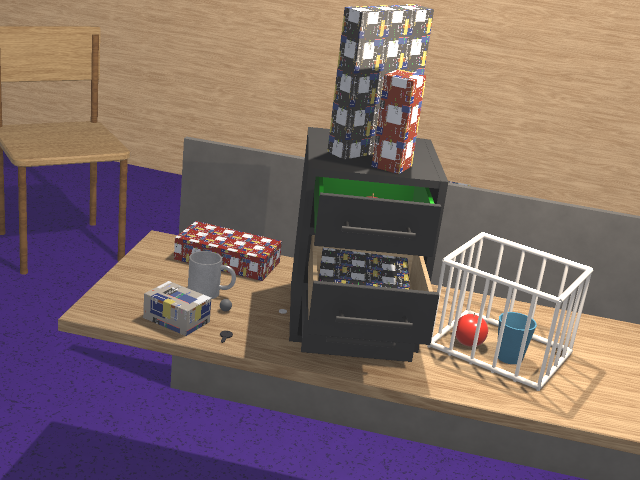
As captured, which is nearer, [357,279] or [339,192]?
[357,279]

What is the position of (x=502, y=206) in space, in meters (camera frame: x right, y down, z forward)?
(0.485, -0.089, 2.440)

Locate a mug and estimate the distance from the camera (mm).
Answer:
(207, 273), 2058 mm

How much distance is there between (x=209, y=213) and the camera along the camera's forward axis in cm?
263.2

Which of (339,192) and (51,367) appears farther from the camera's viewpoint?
(51,367)

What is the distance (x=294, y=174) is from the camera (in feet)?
8.308

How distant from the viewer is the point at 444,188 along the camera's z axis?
1.821 meters

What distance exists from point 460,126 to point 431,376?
245.9 cm

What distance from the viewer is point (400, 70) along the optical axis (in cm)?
182.2

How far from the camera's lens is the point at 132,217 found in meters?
4.085

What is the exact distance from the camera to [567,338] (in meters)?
1.977

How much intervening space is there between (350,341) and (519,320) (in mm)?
406

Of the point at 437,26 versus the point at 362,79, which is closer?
the point at 362,79

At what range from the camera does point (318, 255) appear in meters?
1.949

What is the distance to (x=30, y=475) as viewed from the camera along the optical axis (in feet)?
7.997

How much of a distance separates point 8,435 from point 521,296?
1.483 metres

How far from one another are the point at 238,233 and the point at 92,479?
784mm

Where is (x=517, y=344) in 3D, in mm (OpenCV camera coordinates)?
(418, 221, 1943)
